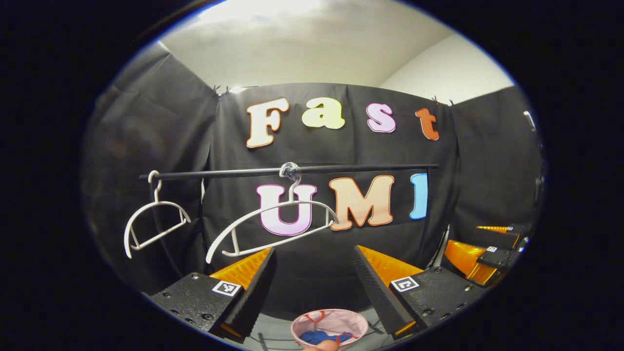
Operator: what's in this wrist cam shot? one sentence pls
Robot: A fisheye view of white hangers on a black rail in front of a dark backdrop with colourful letters reading "Fast UMI", with gripper jaws and a pink container holding something blue at the bottom.
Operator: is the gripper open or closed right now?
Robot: The gripper is open.
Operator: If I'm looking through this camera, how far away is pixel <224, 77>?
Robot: ~0.819 m
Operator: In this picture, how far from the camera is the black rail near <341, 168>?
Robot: ~0.341 m
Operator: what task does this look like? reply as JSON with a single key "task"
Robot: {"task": "probably handling laundry, such as hanging items from the basket on the hangers"}
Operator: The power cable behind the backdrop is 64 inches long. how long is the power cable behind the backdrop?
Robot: 64 inches
